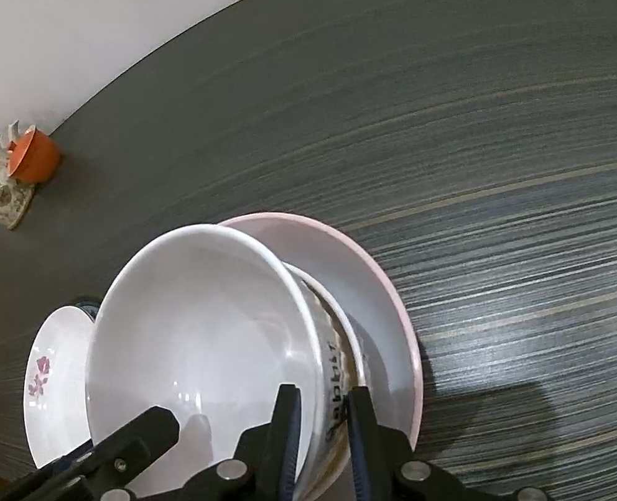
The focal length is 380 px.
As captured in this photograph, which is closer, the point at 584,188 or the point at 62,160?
the point at 584,188

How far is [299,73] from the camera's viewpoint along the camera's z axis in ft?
1.014

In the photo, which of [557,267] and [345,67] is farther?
[345,67]

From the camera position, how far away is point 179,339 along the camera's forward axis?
175 millimetres

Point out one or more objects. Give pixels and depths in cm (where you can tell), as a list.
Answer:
- smaller bowl (346, 324)
- pink plate (378, 299): 17.1 cm
- large white bowl (198, 336): 17.5 cm

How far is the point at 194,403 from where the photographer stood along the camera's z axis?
0.566 ft

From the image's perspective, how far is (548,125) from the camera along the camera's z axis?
0.205 m

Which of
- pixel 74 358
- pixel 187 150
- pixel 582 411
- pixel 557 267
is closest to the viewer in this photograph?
pixel 582 411

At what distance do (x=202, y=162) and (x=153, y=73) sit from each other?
215 mm

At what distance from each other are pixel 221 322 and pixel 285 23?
1.049ft

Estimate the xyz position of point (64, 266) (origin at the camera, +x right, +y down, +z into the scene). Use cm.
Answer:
(-27.6, 1.1, 37.3)

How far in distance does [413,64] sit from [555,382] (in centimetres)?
24.0

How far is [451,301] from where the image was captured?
0.196 meters

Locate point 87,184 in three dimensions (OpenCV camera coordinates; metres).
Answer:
(-0.266, -0.085, 0.405)

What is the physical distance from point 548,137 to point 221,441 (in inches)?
10.14

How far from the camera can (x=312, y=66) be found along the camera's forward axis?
305 mm

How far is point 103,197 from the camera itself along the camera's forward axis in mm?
376

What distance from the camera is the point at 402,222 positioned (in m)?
0.226
